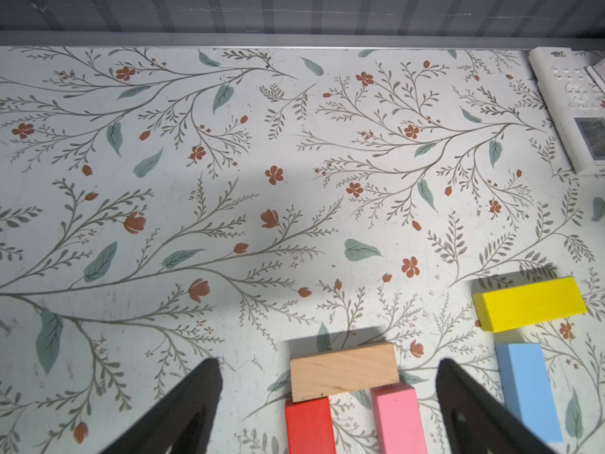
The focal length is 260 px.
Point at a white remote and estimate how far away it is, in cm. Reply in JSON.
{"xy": [583, 120], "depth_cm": 27.4}
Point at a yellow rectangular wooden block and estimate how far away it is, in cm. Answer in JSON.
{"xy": [512, 308], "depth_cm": 20.5}
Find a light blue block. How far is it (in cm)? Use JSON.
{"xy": [522, 369], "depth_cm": 19.0}
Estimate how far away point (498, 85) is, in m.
0.299
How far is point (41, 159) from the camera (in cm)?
21.1
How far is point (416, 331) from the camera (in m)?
0.205
